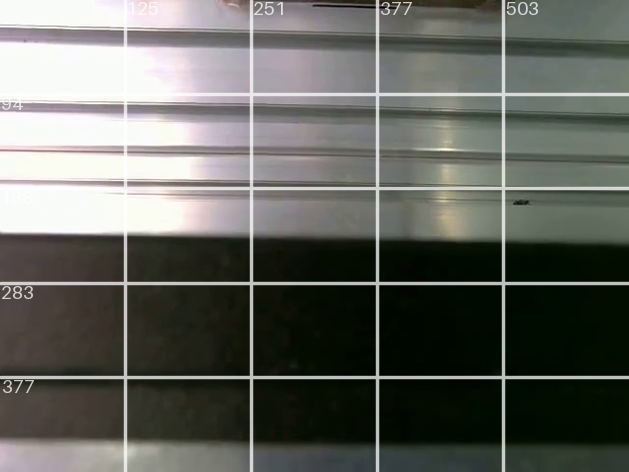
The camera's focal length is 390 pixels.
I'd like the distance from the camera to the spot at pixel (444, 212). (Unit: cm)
21 cm
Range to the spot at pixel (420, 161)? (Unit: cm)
21 cm
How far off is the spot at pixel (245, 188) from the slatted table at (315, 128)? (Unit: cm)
5 cm
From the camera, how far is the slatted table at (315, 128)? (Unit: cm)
20 cm
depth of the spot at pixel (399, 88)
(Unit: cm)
20 cm
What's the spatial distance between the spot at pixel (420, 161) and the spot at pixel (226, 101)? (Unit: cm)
11 cm
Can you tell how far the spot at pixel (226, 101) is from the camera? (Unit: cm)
20 cm
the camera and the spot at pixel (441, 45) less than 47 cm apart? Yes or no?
yes
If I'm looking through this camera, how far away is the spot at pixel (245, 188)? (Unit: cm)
21 cm
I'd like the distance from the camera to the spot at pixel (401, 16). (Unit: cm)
20 cm
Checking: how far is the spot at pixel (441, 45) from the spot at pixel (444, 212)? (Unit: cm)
9 cm
